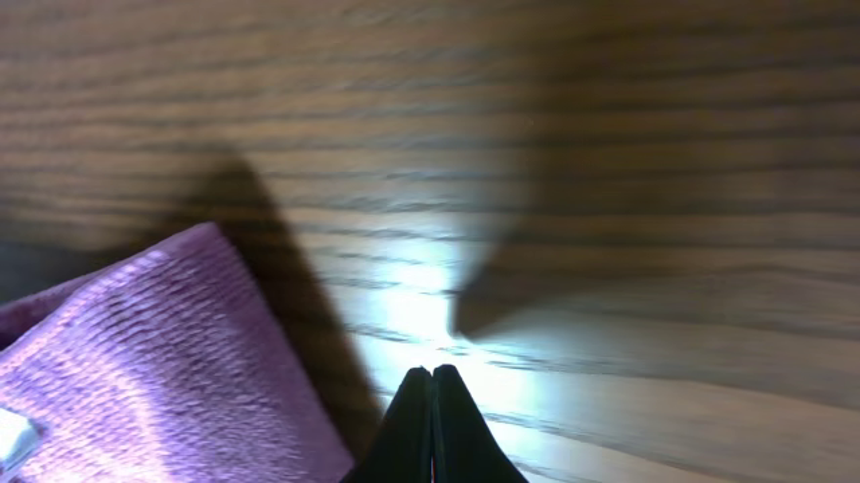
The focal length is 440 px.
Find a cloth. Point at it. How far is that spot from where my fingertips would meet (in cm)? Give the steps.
Where the fingertips would meet: at (425, 399), depth ≈ 9.5 cm
Cloth: at (153, 376), depth ≈ 10.3 cm
Forward = object depth − fingertip depth = 10.3 − 9.5 = 0.8 cm
Right of the fingertips ≈ -6.4 cm
Down from the fingertips ≈ -0.2 cm
Straight-line distance = √(forward² + right² + down²) = √(0.8² + (-6.4)² + (-0.2)²) = 6.5 cm
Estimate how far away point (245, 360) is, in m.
0.109
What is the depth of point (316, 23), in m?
0.089
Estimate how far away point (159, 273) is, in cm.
10.0
